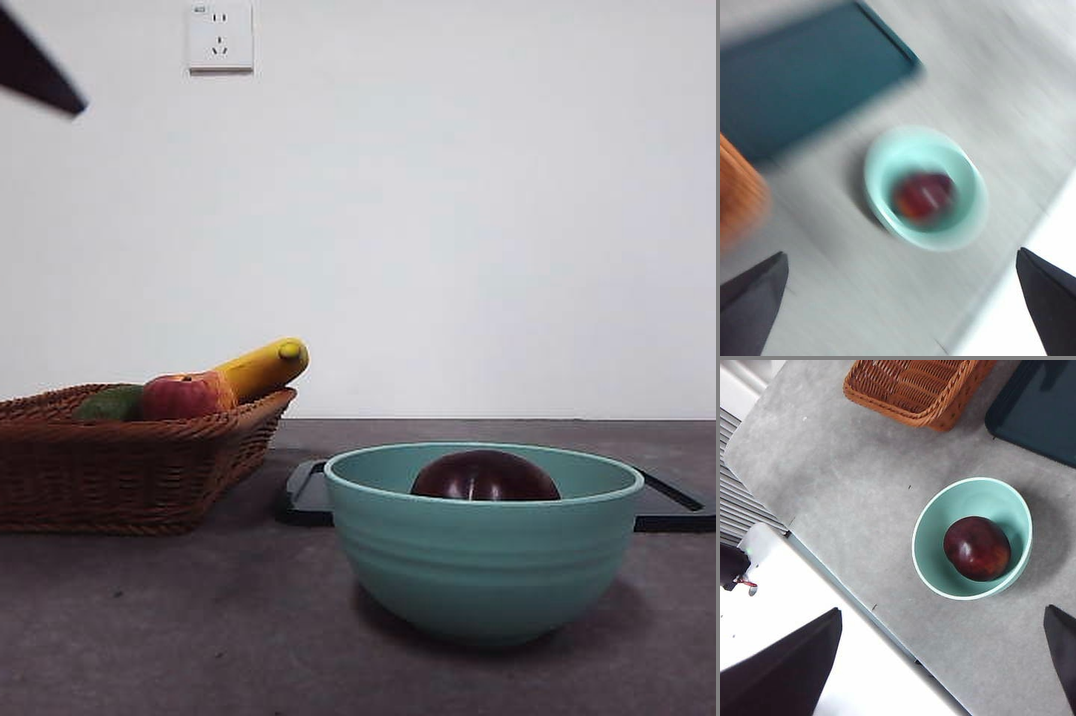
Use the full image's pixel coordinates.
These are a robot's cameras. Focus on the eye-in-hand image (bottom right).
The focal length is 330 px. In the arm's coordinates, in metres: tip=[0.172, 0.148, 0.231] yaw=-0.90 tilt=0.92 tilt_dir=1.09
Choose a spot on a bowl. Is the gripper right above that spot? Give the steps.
Bowl: pixel (941, 512)
Where the gripper would land: (1057, 664)
Gap right in the image ≈ -0.090 m
Gap up in the image ≈ 0.151 m
Image right, in the arm's axes = (cos(yaw), sin(yaw)) = (cos(-0.90), sin(-0.90)) = (0.622, -0.783)
Image up, in the arm's axes = (-sin(yaw), cos(yaw)) = (0.783, 0.622)
Move = gap right * image right + gap up * image up = -0.090 * (0.622, -0.783) + 0.151 * (0.783, 0.622) = (0.062, 0.164) m
New position = tip + move = (0.172, 0.148) + (0.062, 0.164) = (0.234, 0.312) m
Length of the move = sqrt(0.062^2 + 0.164^2) = 0.175 m
Lined up (within 0.02 m)? 0.175 >= 0.02, so no
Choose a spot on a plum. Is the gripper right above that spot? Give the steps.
Plum: pixel (977, 547)
Where the gripper would land: (1057, 664)
Gap right in the image ≈ -0.044 m
Gap up in the image ≈ 0.094 m
Image right, in the arm's axes = (cos(yaw), sin(yaw)) = (cos(-0.90), sin(-0.90)) = (0.622, -0.783)
Image up, in the arm's axes = (-sin(yaw), cos(yaw)) = (0.783, 0.622)
Move = gap right * image right + gap up * image up = -0.044 * (0.622, -0.783) + 0.094 * (0.783, 0.622) = (0.046, 0.093) m
New position = tip + move = (0.172, 0.148) + (0.046, 0.093) = (0.218, 0.241) m
Length of the move = sqrt(0.046^2 + 0.093^2) = 0.104 m
Lined up (within 0.02 m)? 0.104 >= 0.02, so no
